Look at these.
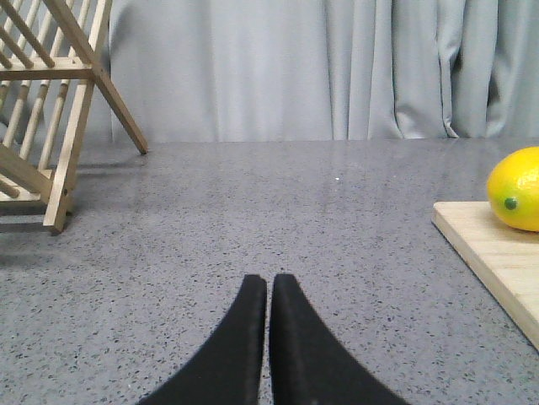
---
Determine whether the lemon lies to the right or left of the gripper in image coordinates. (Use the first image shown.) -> Right.
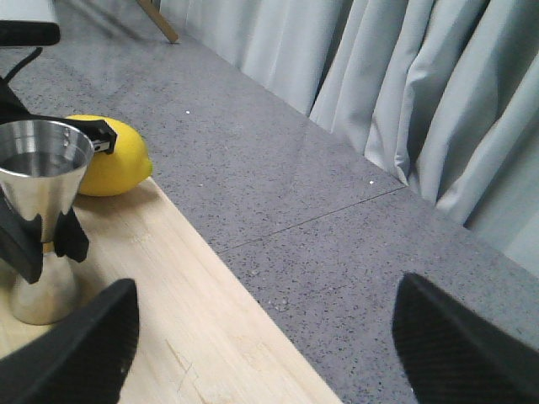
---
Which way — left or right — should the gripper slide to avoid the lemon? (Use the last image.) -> Right.
